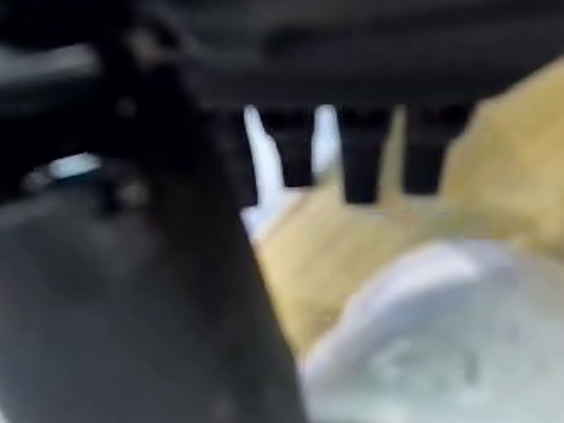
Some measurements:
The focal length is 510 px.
Tell me the distance between the camera and point (317,412). I need it in m. Number only.

0.107

Which one's further back, point (502,152) or point (399,319)?

point (502,152)

Which one's further back, point (337,309) or point (398,319)?

point (337,309)

I want to know how far point (532,324) is from the camera. I need it in m. Number only.

0.128

